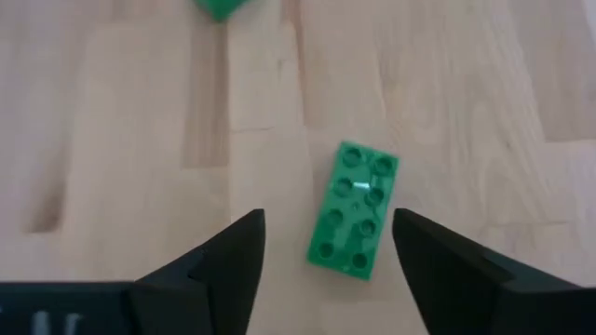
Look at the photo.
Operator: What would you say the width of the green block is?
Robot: 31mm
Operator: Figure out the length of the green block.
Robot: 61mm
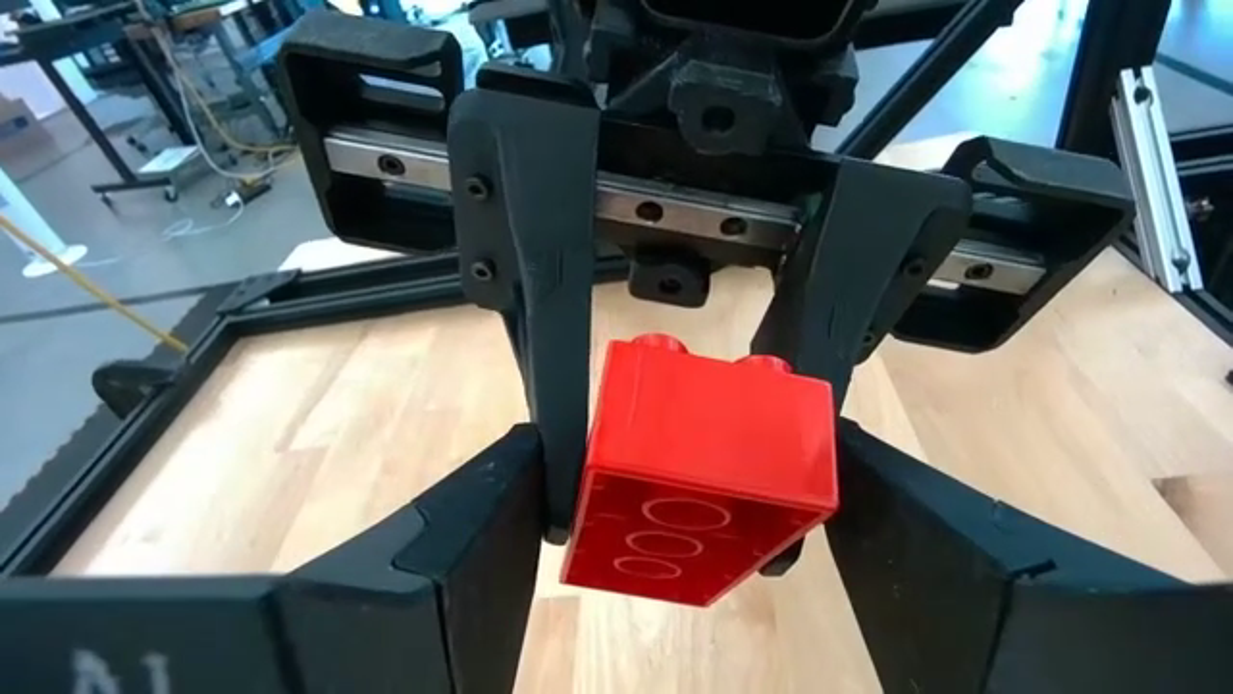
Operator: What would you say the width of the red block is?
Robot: 35mm
